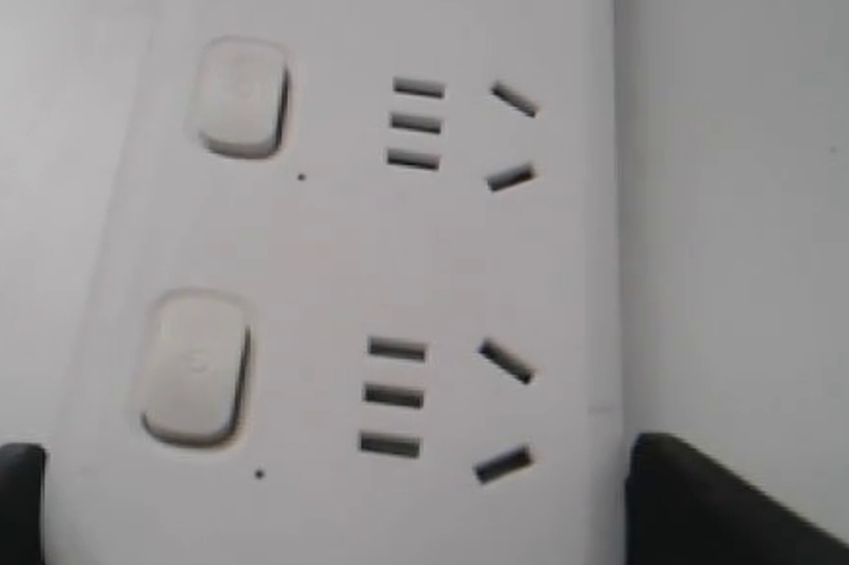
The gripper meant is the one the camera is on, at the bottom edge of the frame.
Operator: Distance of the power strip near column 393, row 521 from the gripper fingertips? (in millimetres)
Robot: About 12 mm straight-line.
